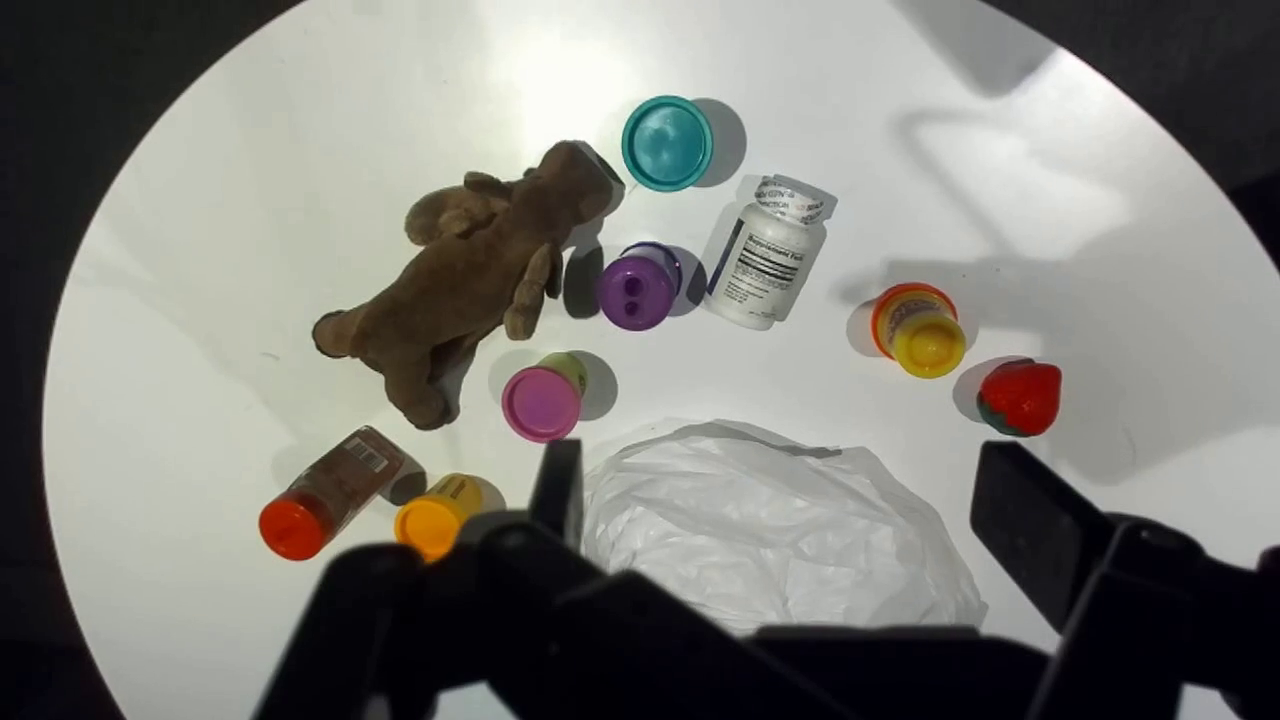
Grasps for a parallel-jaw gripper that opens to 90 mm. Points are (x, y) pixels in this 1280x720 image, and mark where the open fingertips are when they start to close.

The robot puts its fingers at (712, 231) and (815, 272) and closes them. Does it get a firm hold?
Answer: Yes

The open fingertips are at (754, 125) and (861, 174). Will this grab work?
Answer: No

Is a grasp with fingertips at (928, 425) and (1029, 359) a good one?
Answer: No

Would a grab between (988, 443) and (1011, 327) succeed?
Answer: Yes

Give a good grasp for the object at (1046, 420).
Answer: [[964, 420], [1065, 349]]

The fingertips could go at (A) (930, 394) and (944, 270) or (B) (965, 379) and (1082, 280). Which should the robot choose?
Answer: A

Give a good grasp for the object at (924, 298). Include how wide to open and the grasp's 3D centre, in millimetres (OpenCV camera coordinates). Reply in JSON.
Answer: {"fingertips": [[867, 377], [980, 285]], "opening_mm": 81, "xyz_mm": [162, -18, 427]}

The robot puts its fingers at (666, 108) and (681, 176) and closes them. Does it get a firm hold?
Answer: No

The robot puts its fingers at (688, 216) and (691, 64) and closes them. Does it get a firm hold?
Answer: Yes

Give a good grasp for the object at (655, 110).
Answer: [[656, 79], [691, 203]]

